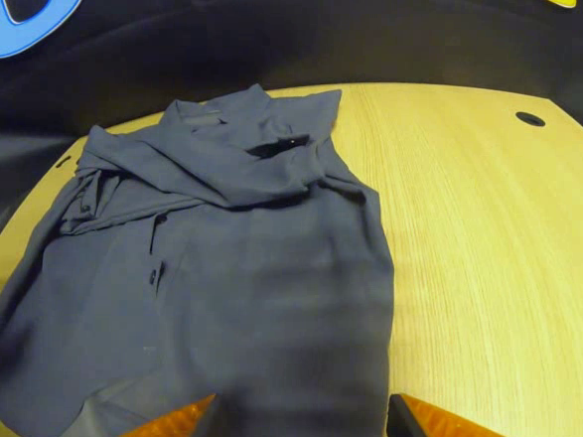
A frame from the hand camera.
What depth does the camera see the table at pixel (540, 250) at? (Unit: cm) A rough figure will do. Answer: ~24 centimetres
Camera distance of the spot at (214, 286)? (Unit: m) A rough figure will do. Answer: ~0.27 metres
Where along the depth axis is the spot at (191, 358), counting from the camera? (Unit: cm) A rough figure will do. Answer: ~21 centimetres
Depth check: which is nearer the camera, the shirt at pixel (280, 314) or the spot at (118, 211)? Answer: The shirt at pixel (280, 314)
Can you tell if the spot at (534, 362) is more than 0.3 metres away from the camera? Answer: No
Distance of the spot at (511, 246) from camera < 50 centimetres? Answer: Yes
